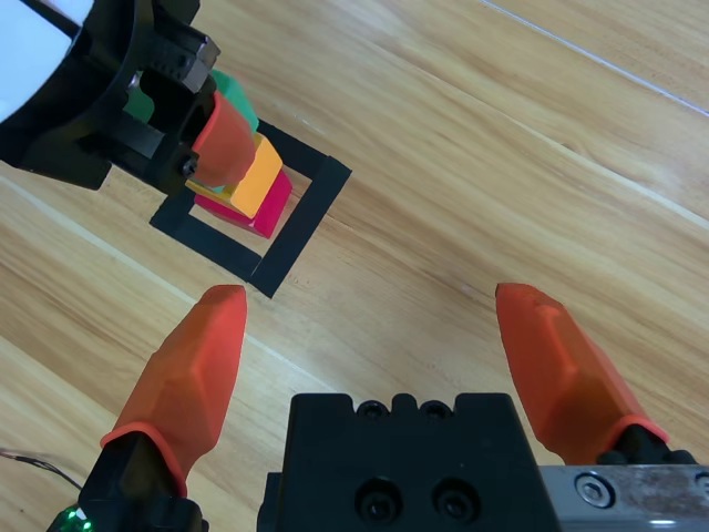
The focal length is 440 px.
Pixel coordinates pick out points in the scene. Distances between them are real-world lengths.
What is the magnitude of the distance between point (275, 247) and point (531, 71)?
213 mm

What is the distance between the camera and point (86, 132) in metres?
0.108

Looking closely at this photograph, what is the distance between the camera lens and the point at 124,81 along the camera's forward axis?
0.102 meters

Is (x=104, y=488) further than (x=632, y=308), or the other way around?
(x=632, y=308)

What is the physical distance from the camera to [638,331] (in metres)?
0.274

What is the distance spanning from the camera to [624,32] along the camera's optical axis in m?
0.296

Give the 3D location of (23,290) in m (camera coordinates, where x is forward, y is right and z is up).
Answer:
(0.297, -0.229, -0.011)

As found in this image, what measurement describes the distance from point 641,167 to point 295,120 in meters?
0.236

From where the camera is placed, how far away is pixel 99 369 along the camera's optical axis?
288 millimetres

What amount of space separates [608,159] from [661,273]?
82mm

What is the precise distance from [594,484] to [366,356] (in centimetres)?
21.1

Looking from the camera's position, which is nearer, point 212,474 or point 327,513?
point 327,513

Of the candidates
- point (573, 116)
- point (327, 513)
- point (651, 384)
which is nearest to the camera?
point (327, 513)

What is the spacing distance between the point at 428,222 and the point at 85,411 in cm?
26.0

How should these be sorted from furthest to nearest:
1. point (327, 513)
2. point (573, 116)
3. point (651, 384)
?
point (573, 116), point (651, 384), point (327, 513)

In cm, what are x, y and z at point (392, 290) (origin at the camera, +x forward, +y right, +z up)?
(28.5, 2.5, -1.0)

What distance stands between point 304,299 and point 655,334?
226mm

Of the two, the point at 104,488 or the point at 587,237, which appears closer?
the point at 104,488

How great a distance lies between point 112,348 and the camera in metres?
0.289

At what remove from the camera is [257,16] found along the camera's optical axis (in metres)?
0.313

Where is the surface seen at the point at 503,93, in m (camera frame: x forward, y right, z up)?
(0.296, 0.102, 0.125)

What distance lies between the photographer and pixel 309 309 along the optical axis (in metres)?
0.286

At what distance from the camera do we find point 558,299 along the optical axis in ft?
0.915
